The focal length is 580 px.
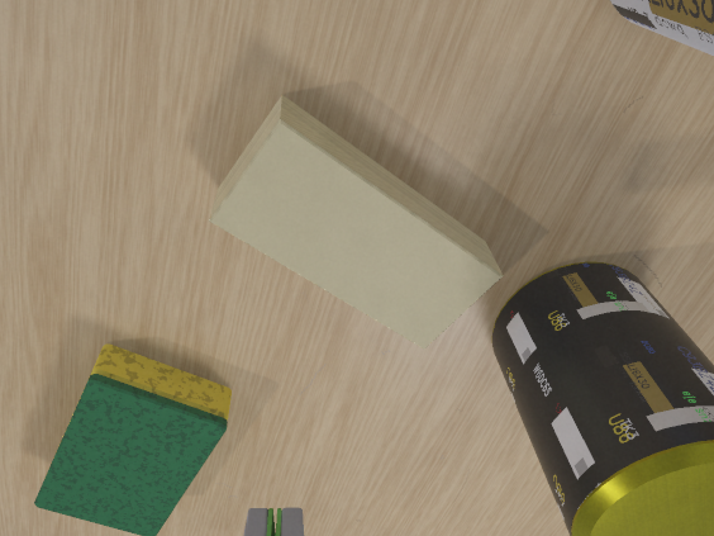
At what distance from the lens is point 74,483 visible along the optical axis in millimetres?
283

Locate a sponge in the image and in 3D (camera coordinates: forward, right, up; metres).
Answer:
(134,442), at (0.271, -0.108, -0.085)

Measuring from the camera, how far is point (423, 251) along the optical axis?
0.22 metres

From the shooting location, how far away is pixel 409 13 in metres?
0.21

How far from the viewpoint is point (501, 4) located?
0.683 ft

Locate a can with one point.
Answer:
[634,427]

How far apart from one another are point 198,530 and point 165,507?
0.230ft

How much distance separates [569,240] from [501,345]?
0.06 meters

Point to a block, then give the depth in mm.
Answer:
(352, 227), 216 mm

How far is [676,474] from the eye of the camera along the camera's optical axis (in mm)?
179

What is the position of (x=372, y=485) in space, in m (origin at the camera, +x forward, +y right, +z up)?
(0.345, 0.009, -0.131)

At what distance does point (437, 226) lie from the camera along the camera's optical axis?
0.22 metres

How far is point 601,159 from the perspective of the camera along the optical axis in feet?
0.80

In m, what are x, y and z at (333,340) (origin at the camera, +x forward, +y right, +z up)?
(0.282, -0.012, -0.035)

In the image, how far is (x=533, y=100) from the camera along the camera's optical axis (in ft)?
0.74
